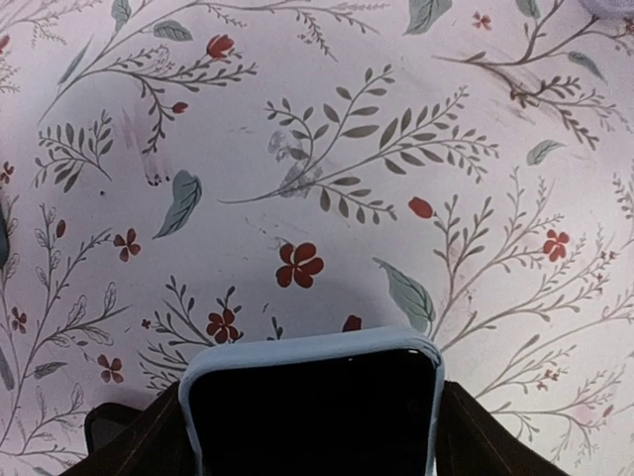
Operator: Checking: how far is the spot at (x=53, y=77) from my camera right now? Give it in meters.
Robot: 0.123m
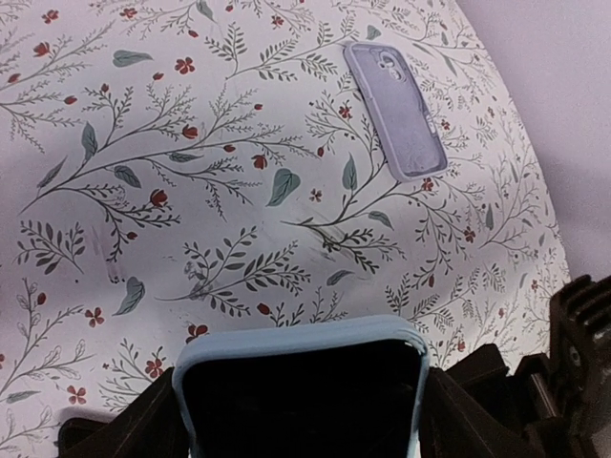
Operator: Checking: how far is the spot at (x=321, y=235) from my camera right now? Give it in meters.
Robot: 0.241m
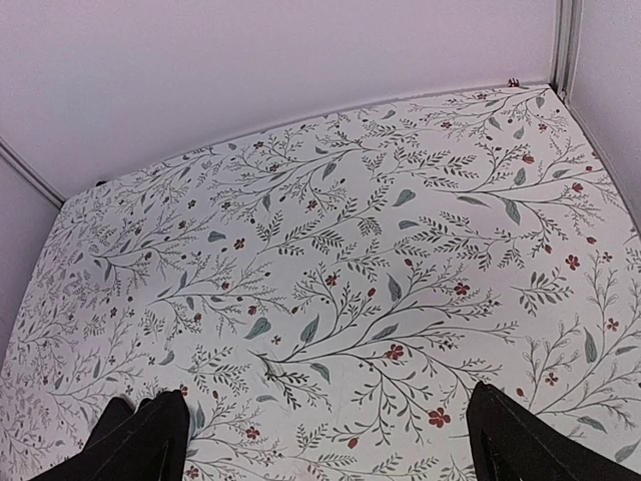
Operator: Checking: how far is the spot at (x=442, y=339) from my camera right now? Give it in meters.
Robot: 0.296m
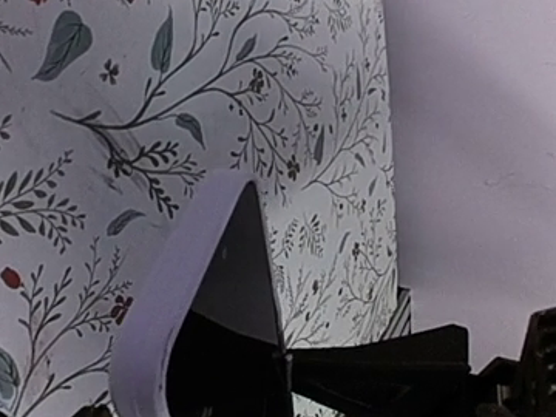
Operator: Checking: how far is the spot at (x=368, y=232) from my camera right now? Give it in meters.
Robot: 0.530m
